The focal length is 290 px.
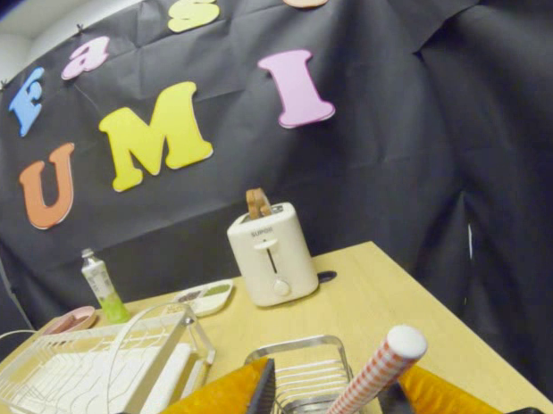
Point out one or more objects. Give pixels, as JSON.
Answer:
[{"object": "spoon", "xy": [375, 376]}, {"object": "dish rack", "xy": [89, 370]}, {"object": "basket", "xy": [310, 406]}]

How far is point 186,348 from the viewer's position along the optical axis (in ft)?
1.159

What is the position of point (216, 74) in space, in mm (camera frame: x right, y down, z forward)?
(-208, -492, 817)

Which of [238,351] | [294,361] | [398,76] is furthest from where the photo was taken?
[398,76]

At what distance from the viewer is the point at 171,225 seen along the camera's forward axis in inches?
32.17

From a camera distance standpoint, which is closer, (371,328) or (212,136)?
(371,328)

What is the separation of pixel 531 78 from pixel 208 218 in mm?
886

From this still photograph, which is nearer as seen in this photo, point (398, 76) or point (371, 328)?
point (371, 328)

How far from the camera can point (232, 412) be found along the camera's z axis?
0.080m

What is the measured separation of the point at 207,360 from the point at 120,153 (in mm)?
778

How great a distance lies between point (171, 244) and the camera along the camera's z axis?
0.817 meters

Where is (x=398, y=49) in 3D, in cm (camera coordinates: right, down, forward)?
(37.1, -64.1, 77.2)

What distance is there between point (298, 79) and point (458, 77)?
1.509 ft

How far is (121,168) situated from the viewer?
82.0cm

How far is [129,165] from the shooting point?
2.691 feet

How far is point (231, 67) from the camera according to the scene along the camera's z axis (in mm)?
816

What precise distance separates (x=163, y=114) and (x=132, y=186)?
267 mm

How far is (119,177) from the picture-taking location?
821mm
